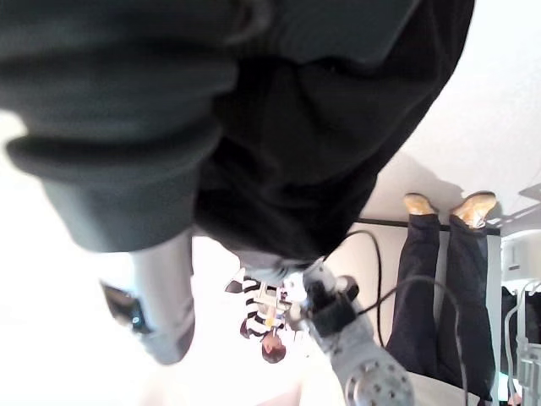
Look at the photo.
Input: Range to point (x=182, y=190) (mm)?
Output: It's about 92 mm away.
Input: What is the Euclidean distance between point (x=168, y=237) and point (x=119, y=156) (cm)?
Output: That's roughly 3.9 cm.
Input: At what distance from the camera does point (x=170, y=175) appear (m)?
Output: Estimated at 0.084 m.
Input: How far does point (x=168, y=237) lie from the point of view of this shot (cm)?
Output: It's about 10.4 cm away.
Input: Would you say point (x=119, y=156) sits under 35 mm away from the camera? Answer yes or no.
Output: No.
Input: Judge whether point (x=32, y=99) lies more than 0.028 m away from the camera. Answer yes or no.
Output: Yes.
